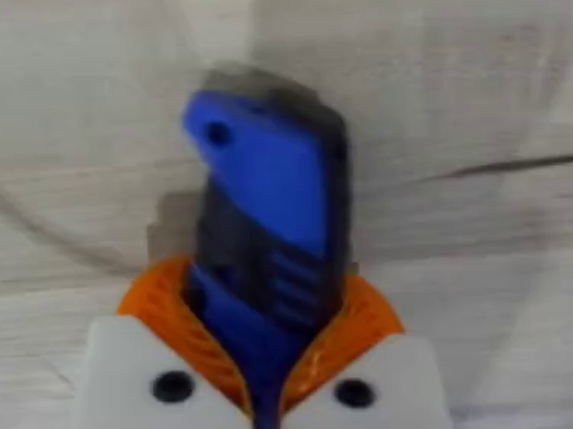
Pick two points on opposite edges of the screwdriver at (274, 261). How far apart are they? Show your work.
Physical size ≈ 5.0 cm
Opposite edges: (191, 263), (347, 260)
Size in the image = √((347 - 191)² + (263 - 260)²) = 156 px
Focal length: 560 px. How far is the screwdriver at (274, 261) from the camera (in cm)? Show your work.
Depth = focal length × physical size / size in the image = 560 × 5.0 / 156 = 17.9 cm
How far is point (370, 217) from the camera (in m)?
0.189
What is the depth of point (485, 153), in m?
0.178
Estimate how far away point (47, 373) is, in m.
0.224
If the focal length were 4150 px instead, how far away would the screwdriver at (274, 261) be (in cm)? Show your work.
Depth = focal length × physical size / size in the image = 4150 × 5.0 / 156 = 133.0 cm
